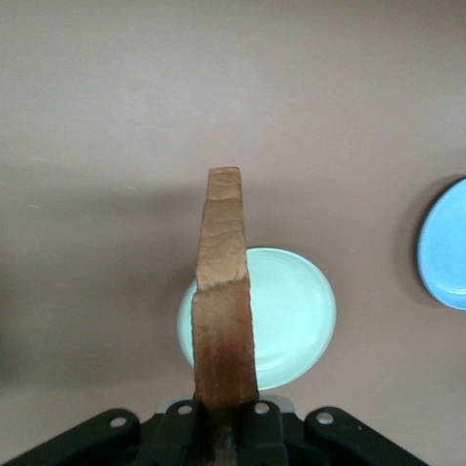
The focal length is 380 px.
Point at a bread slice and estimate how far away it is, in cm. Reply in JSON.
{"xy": [225, 378], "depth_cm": 11.5}
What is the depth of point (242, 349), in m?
0.115
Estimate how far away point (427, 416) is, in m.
0.606
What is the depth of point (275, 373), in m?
0.520
